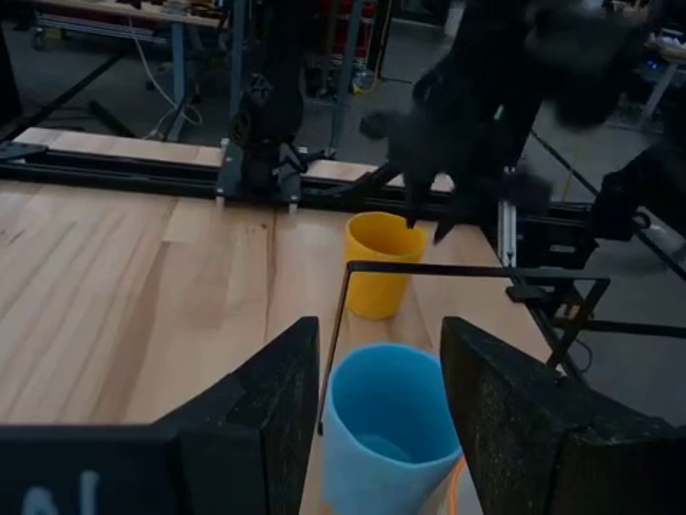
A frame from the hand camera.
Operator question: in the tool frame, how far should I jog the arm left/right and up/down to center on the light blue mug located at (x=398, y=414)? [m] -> The gripper should go 0.027 m right and 0.165 m down.
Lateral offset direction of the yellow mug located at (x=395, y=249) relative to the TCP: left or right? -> Should be right.
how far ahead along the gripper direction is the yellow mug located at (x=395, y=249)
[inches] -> The yellow mug located at (x=395, y=249): 15.5 in.
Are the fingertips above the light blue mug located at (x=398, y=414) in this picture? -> Yes.
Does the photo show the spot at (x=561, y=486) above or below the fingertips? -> In the photo, the spot at (x=561, y=486) is below the fingertips.
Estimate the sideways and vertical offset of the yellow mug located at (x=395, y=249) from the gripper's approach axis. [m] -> To line the gripper up with the yellow mug located at (x=395, y=249) in its own frame, it should move 0.042 m right and 0.107 m down.
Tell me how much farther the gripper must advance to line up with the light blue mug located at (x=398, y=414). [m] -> Around 0.185 m to go.
